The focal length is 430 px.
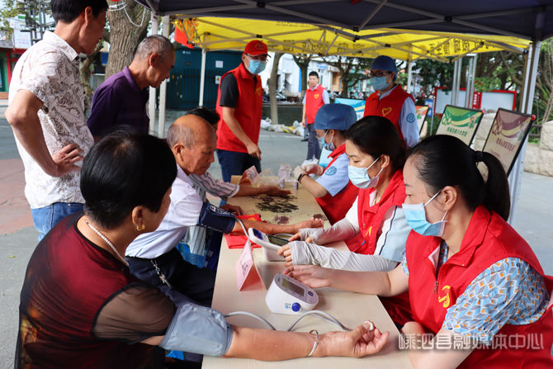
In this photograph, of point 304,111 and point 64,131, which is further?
point 304,111

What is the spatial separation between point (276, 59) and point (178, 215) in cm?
1184

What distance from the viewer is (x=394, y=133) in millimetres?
2240

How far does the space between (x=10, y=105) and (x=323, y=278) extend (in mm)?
1474

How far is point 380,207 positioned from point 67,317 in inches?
58.6

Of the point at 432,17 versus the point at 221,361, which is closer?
the point at 221,361

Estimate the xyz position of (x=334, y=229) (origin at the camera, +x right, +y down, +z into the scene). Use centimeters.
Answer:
(31, 24, 230)

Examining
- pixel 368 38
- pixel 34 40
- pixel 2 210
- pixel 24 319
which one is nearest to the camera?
pixel 24 319

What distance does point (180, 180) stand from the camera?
206 cm

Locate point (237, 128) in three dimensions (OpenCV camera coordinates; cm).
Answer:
(-36, -51, 392)

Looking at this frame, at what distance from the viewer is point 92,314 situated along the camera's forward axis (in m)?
1.05

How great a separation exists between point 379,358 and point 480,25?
11.7ft

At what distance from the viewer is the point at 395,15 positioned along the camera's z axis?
4.15 metres

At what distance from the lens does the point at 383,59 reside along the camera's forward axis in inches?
175

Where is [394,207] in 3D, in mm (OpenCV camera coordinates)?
(550, 108, 1999)

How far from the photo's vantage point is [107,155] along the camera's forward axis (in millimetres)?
1088

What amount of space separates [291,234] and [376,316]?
2.86ft

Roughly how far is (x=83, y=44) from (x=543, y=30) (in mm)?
3492

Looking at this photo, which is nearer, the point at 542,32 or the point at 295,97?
the point at 542,32

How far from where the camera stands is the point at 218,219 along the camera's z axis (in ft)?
6.98

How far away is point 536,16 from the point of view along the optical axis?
135 inches

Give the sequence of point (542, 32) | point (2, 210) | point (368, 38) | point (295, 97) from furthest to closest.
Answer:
point (295, 97), point (368, 38), point (2, 210), point (542, 32)

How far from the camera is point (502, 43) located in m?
5.88
